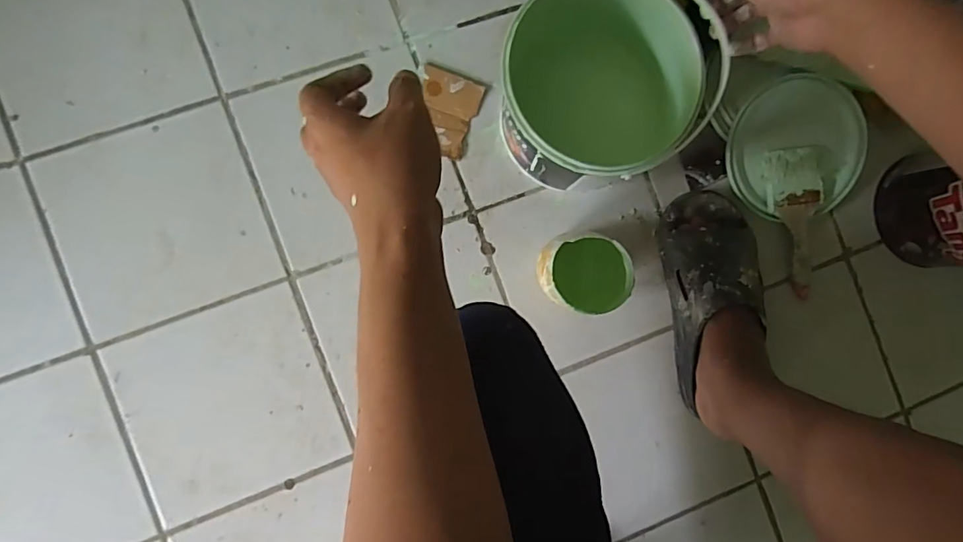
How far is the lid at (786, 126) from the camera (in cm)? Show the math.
Edge pixels: (779, 81), (778, 220)
Real size across the view ≈ 16.9 cm
Size in pixels = √((779 − 778)² + (220 − 81)²) = 139 px
Focal length ≈ 520 px
Depth = focal length × real size / size in pixels = 520 × 16.9 / 139 = 63.2 cm
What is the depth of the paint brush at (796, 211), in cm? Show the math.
Edge pixels: (786, 148), (806, 299)
Real size across the view ≈ 18.6 cm
Size in pixels = √((806 − 786)² + (299 − 148)²) = 152 px
Depth = focal length × real size / size in pixels = 520 × 18.6 / 152 = 63.6 cm
